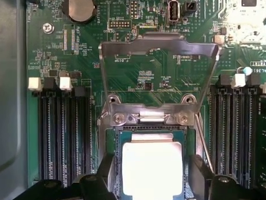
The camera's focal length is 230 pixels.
Which one is more in the foreground, the surface at <194, 157> or the motherboard at pixel <124, 12>?
=> The surface at <194, 157>.
What's the camera depth reading for the surface at <239, 151>? No need to be exact.
=> 0.17 metres.
Could you tell me how far apart the surface at <166, 90> and the cpu at pixel <152, 174> really are? No need to be exact.
=> 0.06 metres.
what is distance between the surface at <132, 97> and the motherboard at pixel <124, 12>
No need to be exact.
=> 0.06 metres.
Along the viewing direction, how far away is the cpu at pixel <152, 174>? No need to be exact.
=> 0.16 metres.
What is the depth value of the surface at <82, 48>? No need to be exact.
=> 0.17 metres.
How far is the surface at <263, 29> from where the picture was taken? No need to be exact.
=> 0.16 metres.
i need the depth for the surface at <132, 97>
No need to be exact.
=> 0.17 metres.
